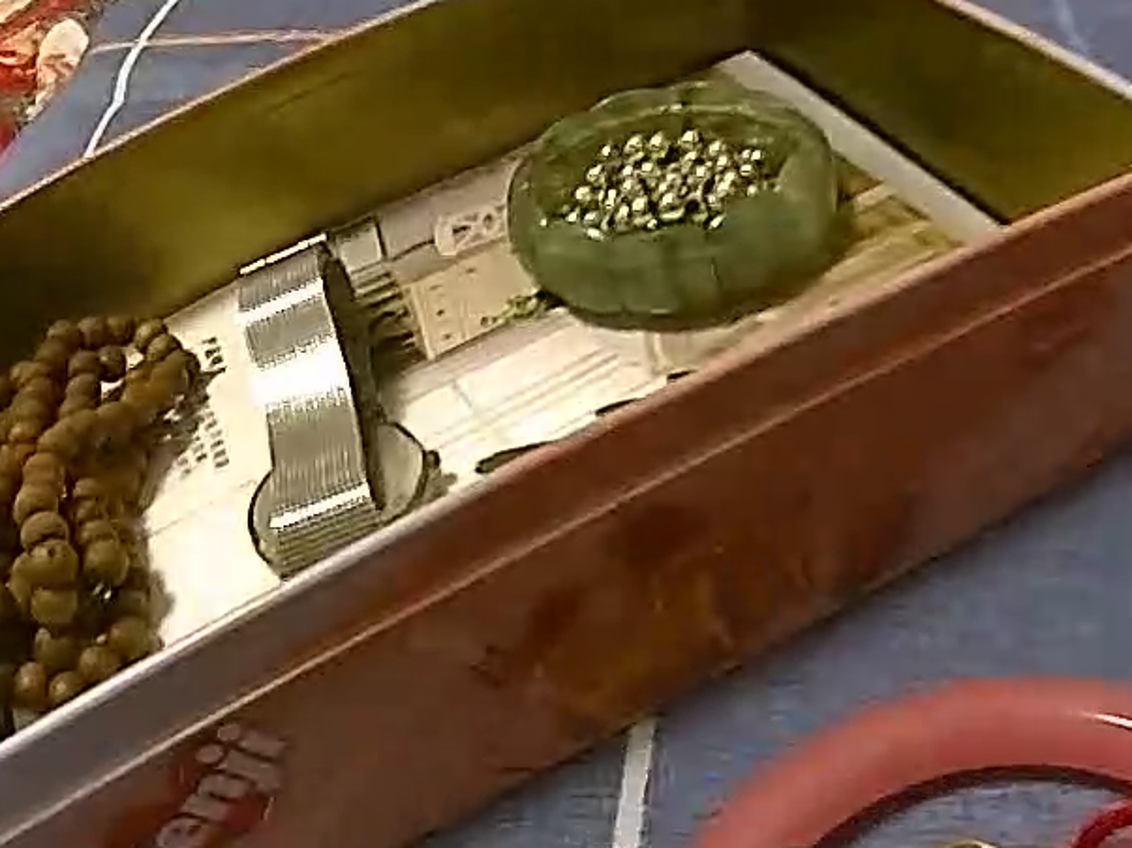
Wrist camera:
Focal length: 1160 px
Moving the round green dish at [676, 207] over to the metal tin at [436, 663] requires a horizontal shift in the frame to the left.
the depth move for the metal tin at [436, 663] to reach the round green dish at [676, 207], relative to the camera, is farther
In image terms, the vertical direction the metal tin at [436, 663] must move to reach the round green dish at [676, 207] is up.
